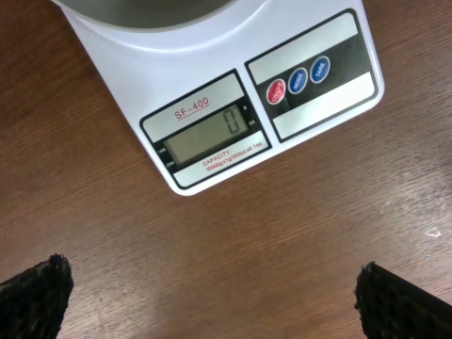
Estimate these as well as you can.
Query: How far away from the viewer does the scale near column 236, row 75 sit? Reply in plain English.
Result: Approximately 7.2 inches.
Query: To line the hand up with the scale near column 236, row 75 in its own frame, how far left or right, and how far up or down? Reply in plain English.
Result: Shift 0.4 inches right and 1.7 inches up.
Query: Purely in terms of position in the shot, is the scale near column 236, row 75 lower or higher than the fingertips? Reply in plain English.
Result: The scale near column 236, row 75 is higher in the shot.
